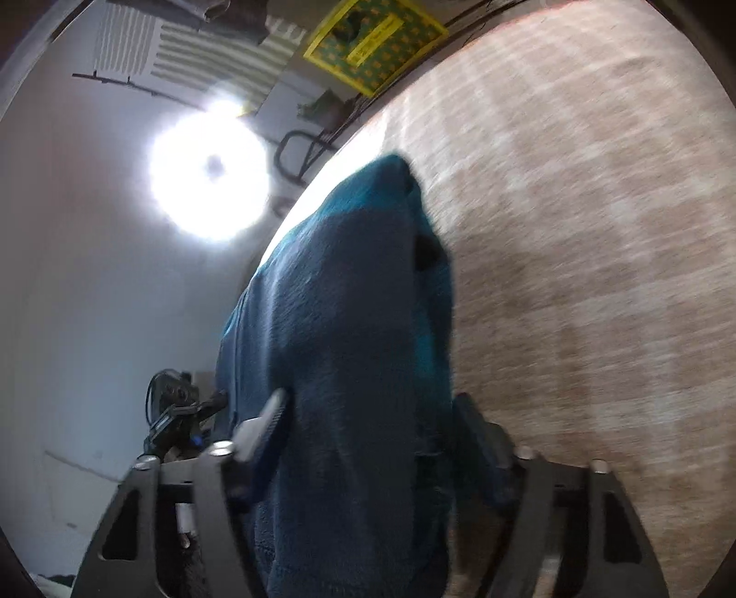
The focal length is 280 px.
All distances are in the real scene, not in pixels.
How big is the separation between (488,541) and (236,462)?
0.340ft

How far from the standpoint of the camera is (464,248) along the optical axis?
0.501 ft

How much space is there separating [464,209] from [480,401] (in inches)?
4.54

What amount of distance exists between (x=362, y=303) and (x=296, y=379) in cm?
3.8

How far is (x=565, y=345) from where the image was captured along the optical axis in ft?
0.303

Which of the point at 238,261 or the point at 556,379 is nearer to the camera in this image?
the point at 556,379

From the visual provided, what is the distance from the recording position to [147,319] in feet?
6.154

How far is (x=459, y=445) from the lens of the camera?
0.290ft

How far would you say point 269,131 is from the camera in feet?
3.016

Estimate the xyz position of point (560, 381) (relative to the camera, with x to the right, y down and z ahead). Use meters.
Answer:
(0.073, 0.024, 0.090)

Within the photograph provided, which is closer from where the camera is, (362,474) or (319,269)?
(362,474)

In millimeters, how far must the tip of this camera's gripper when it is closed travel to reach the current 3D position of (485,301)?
72

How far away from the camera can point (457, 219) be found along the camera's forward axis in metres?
0.163

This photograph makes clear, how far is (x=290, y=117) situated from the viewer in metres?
0.871

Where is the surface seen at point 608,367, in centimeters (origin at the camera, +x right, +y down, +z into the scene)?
(8.7, 1.7, 7.5)

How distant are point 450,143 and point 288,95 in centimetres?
97.1

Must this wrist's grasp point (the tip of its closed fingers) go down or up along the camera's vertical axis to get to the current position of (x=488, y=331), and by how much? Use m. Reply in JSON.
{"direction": "up", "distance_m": 0.031}

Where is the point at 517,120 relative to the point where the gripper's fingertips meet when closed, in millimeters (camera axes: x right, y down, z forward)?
(101, -174, 11)

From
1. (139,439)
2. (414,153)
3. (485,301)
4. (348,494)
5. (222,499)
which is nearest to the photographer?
(222,499)

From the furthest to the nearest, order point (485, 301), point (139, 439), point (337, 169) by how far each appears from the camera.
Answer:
point (139, 439) → point (337, 169) → point (485, 301)

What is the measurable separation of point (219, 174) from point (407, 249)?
2.366 feet

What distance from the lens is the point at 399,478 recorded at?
76mm

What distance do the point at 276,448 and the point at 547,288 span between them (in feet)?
0.410

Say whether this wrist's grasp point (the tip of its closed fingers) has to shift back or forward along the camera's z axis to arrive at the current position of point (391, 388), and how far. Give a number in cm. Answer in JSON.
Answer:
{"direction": "back", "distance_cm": 4.4}

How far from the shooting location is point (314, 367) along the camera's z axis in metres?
0.094

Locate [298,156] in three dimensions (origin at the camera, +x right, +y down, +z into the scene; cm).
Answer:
(-29.5, -67.5, 100.9)

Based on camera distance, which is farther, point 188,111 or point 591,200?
point 188,111
